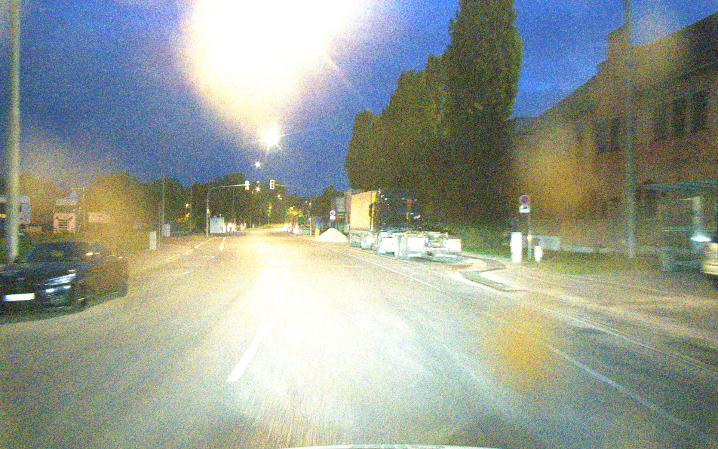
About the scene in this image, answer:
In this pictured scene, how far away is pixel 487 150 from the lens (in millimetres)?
41549

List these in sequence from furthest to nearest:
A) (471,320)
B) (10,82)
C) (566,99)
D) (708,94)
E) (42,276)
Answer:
(566,99) > (708,94) > (10,82) > (42,276) > (471,320)

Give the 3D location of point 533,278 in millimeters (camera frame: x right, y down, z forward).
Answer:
(5133, 1682, 18380)

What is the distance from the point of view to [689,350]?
790 centimetres

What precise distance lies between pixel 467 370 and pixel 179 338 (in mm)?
4445

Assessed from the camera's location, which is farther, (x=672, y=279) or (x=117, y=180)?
(x=117, y=180)

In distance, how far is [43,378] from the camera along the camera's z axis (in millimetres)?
6641

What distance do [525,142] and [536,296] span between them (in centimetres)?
2445

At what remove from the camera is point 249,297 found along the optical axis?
549 inches

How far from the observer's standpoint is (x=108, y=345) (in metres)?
8.62

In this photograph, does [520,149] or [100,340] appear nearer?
[100,340]

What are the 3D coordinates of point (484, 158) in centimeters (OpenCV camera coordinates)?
(787, -393, 3967)

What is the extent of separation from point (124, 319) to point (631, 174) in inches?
755

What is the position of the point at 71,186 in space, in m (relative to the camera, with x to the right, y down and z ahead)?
(-23.39, -2.61, 48.18)

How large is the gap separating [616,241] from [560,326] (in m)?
19.4

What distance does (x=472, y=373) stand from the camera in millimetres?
6484

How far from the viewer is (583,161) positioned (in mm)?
30645

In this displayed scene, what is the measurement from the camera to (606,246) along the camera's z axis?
2896 centimetres

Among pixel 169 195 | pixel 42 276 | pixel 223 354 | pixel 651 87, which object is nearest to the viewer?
pixel 223 354

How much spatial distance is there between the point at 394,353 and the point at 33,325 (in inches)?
282

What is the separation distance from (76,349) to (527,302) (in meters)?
9.04

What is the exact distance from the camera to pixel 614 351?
8.01 metres

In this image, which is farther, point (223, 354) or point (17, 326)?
point (17, 326)
